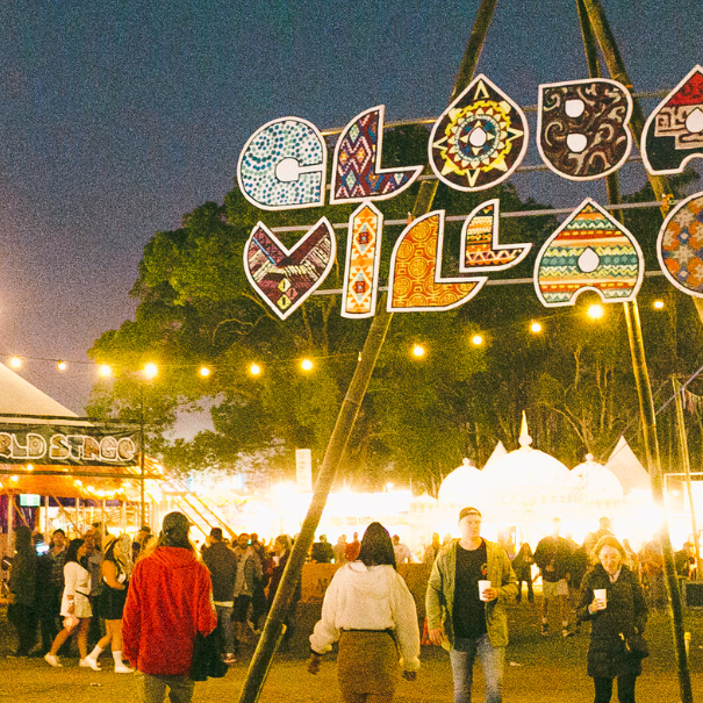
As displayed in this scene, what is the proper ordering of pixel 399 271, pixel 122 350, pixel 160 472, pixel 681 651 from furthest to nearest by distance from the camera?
pixel 122 350, pixel 160 472, pixel 681 651, pixel 399 271

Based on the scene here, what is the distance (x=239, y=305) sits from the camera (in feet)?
107

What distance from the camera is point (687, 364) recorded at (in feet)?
143

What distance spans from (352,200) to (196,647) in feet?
10.2

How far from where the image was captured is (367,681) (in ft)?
22.6

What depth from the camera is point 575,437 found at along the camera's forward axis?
42.1 metres

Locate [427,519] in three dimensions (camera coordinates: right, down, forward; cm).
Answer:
(163, 363, 2701)

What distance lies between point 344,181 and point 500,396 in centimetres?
3469

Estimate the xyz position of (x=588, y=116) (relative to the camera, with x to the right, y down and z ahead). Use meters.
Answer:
(1.46, -1.45, 7.75)

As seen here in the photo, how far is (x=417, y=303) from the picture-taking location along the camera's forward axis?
26.2 feet

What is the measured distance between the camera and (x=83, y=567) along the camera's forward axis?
15.4 meters

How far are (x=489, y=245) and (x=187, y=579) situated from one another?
284 centimetres

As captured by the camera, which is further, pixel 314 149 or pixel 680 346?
pixel 680 346

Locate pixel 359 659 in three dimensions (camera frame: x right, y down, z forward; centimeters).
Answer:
(4, 170, 692)

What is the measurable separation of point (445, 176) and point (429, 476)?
3162 centimetres

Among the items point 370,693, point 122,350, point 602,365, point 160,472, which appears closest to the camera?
point 370,693

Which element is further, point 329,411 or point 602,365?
point 602,365

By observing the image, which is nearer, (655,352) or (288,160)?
(288,160)

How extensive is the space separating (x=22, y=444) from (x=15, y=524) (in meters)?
15.5

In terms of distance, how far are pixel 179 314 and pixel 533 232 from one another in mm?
13079

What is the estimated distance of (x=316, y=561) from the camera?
2011cm

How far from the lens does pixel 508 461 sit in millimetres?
25372

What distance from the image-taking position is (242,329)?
32780mm
